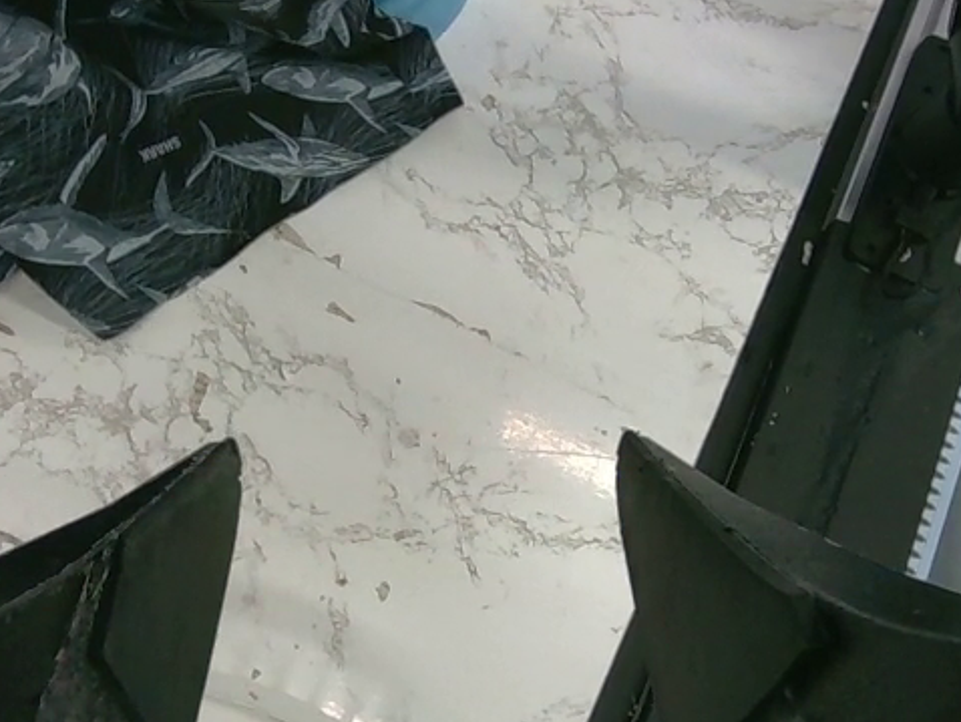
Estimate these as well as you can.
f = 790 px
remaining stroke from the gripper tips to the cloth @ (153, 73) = 0.381 metres.
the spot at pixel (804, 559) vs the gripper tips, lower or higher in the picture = Lower.
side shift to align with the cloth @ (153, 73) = Left 0.179 metres.
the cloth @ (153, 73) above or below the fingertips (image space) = Above.
